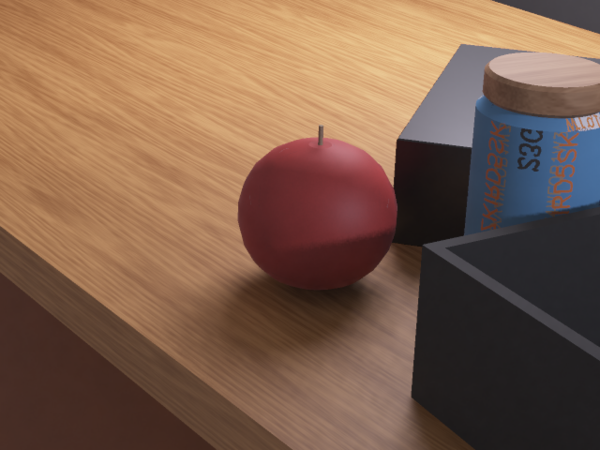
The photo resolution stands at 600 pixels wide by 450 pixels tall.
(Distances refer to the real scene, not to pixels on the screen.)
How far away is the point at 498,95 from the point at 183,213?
0.231 m

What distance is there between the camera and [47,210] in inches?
31.50

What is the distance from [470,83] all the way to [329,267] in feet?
0.708

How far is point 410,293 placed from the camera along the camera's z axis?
0.715 m

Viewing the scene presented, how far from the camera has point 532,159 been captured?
64.3cm

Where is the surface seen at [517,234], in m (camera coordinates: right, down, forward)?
(0.095, 0.004, 0.605)

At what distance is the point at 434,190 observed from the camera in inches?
29.71

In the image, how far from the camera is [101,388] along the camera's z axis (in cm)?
154.9

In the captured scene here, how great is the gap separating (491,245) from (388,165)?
0.959 ft

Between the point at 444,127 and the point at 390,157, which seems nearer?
the point at 444,127

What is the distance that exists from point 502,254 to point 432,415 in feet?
0.253

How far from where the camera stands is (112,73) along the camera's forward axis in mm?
1048

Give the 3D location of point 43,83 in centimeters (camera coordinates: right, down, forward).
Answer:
(-19.0, -10.4, 101.9)

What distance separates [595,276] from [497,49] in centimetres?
31.2

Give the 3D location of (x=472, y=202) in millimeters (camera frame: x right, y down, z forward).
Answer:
(85, -11, 677)

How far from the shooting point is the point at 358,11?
1.244 meters

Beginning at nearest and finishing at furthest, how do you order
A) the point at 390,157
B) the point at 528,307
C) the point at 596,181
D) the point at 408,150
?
the point at 528,307 → the point at 596,181 → the point at 408,150 → the point at 390,157

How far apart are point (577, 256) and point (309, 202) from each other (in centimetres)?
13.1

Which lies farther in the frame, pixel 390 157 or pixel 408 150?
pixel 390 157

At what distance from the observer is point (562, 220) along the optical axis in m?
0.618

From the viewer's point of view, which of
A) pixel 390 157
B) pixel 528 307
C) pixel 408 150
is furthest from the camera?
pixel 390 157

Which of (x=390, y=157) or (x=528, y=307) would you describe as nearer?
(x=528, y=307)

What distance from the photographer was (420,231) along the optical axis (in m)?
0.766
